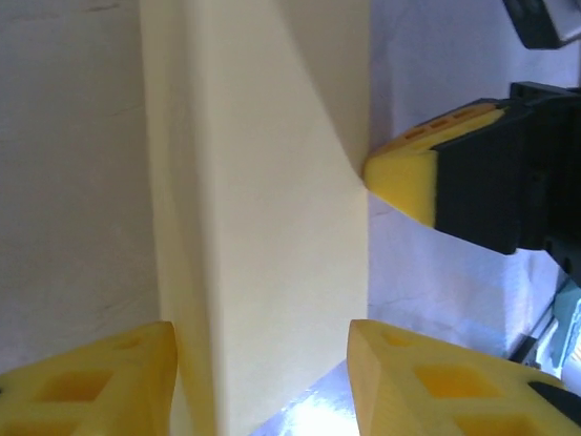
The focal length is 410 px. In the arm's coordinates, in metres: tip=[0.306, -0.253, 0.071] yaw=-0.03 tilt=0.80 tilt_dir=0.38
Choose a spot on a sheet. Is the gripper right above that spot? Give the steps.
Sheet: pixel (264, 143)
Spot straight below the gripper: (147, 279)
Offset right in the picture: about 0.047 m
Offset up in the picture: about 0.040 m
Picture right, in the arm's axes = (cos(yaw), sin(yaw)) = (cos(-0.03), sin(-0.03)) = (1.000, -0.030)
Picture up, in the arm's axes = (-sin(yaw), cos(yaw)) = (0.030, 1.000)
Move = offset right * picture right + offset up * picture up = 0.047 * (1.000, -0.030) + 0.040 * (0.030, 1.000) = (0.048, 0.039) m
Target = tip + move = (0.306, -0.253) + (0.048, 0.039) = (0.354, -0.214) m
Distance to move = sqrt(0.048^2 + 0.039^2) = 0.062 m
Lined up (within 0.02 m)? 0.062 >= 0.02, so no
